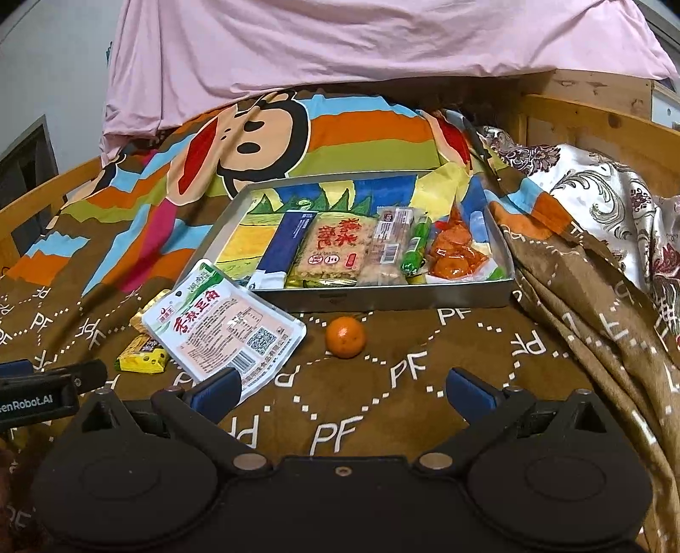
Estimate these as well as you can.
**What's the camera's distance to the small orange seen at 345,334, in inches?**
10.0 inches

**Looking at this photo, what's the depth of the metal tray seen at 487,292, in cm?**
26.3 centimeters

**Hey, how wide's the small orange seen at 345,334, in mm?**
33 millimeters

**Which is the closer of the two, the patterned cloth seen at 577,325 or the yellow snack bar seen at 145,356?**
The patterned cloth

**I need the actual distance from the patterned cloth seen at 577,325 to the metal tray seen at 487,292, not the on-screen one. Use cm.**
8.8 centimeters

